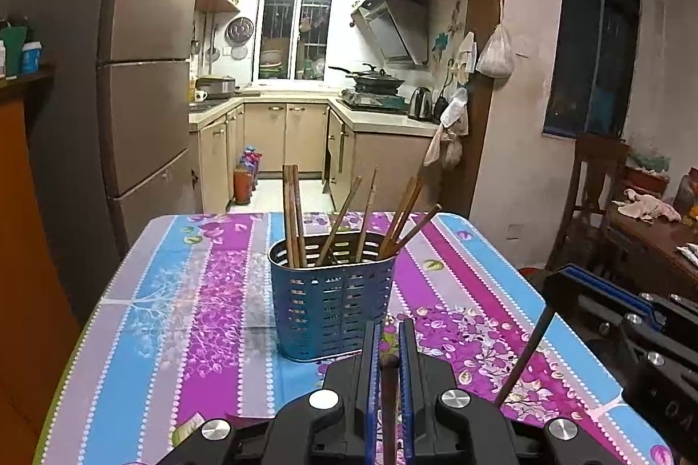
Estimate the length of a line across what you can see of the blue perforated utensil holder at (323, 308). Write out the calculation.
Real span: about 13.9 cm
Edges: (273, 302), (390, 290)
Apparent span = sqrt((390 - 273)^2 + (302 - 290)^2) = 118 px
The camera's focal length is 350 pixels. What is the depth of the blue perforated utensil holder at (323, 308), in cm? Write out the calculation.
Depth = focal length * real span / apparent span = 350 * 13.9 / 118 = 41.2 cm
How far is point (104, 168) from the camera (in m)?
0.679
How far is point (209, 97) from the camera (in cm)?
256.6
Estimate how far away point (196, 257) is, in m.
0.586
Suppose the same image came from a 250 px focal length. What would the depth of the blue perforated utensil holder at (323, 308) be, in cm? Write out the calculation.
Depth = focal length * real span / apparent span = 250 * 13.9 / 118 = 29.4 cm
